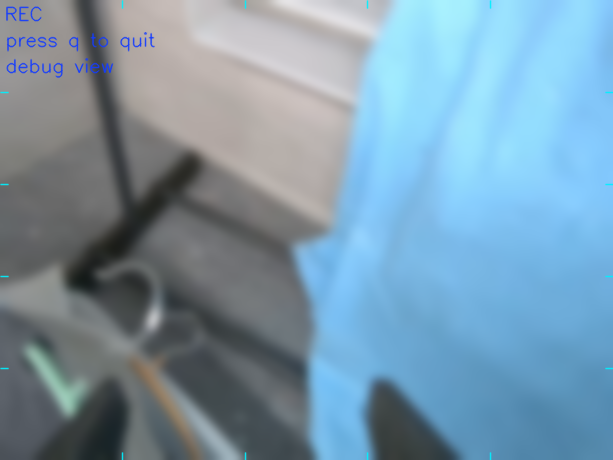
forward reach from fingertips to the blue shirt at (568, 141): 0.179 m
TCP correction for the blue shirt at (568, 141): 0.218 m to the right; 0.001 m up
